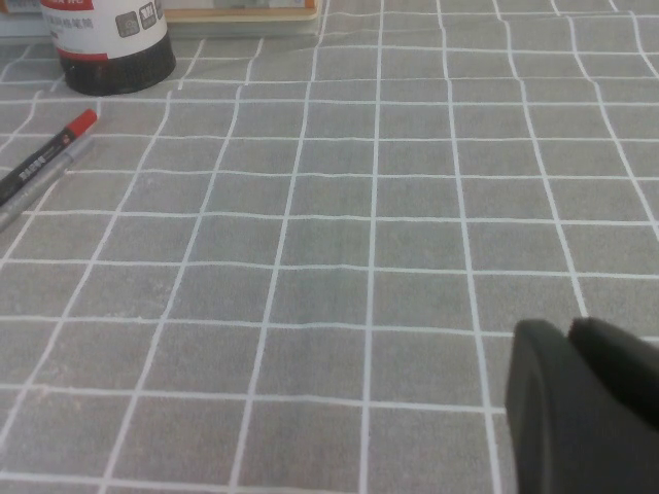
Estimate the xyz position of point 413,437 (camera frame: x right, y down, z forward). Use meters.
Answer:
(0.036, 0.071, 0.241)

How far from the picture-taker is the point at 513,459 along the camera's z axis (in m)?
0.233

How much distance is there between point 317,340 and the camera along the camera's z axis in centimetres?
27.9

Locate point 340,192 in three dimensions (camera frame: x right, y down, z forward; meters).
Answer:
(0.011, -0.035, 0.356)

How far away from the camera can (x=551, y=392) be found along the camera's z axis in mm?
75

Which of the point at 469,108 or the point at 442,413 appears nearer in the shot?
the point at 442,413

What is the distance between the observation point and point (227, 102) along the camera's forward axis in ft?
1.431

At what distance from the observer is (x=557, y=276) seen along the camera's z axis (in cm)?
30.0

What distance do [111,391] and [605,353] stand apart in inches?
8.66

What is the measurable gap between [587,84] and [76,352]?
36.1cm

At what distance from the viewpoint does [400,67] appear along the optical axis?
460 millimetres

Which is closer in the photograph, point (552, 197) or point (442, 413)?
point (442, 413)

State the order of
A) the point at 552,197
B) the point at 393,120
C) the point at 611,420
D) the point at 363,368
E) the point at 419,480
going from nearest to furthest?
the point at 611,420
the point at 419,480
the point at 363,368
the point at 552,197
the point at 393,120

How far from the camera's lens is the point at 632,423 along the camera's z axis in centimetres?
6.2

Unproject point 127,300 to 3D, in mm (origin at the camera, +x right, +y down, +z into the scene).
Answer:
(-94, 22, 303)

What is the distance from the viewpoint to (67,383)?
269 mm

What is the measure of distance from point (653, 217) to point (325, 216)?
0.171 m

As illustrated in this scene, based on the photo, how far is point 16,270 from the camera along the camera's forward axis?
1.060ft

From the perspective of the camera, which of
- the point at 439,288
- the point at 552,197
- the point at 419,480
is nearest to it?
the point at 419,480

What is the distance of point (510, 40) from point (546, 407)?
463 millimetres

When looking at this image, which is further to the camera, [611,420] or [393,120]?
[393,120]

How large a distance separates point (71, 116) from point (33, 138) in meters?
0.031

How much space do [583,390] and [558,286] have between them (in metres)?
0.232
